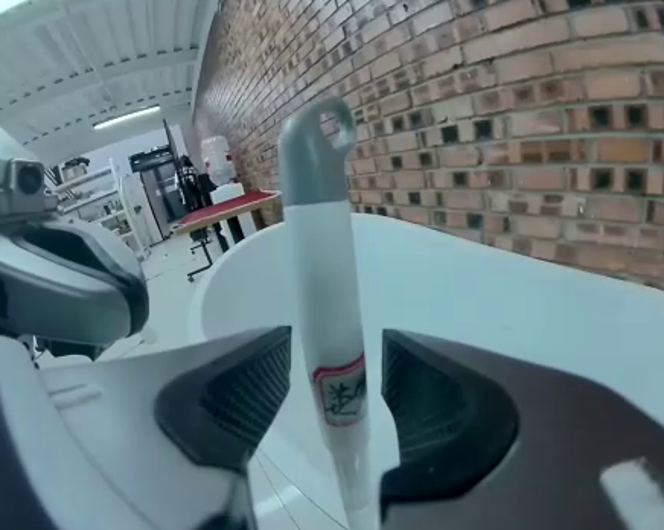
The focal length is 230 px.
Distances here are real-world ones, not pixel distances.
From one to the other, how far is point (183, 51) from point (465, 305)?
4059 millimetres

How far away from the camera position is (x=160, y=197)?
450.2 cm

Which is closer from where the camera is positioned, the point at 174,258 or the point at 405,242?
the point at 405,242

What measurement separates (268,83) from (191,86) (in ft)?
12.89

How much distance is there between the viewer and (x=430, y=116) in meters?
0.49

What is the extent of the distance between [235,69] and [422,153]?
1675 mm

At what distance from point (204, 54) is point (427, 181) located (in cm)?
290.6

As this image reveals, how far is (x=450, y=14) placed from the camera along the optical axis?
28.7 centimetres

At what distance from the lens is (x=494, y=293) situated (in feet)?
1.71

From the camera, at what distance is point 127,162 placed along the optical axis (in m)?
3.75

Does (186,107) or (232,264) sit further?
(186,107)

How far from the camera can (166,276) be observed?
2.65m

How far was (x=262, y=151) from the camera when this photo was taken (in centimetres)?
147.1

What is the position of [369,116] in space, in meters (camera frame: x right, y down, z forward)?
(0.123, -0.481, 0.640)

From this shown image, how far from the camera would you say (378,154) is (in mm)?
696

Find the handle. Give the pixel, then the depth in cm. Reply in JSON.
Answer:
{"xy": [328, 335], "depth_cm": 8.1}

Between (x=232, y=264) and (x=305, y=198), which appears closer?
(x=305, y=198)

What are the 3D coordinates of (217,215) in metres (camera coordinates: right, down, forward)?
(-0.576, -0.230, 1.057)
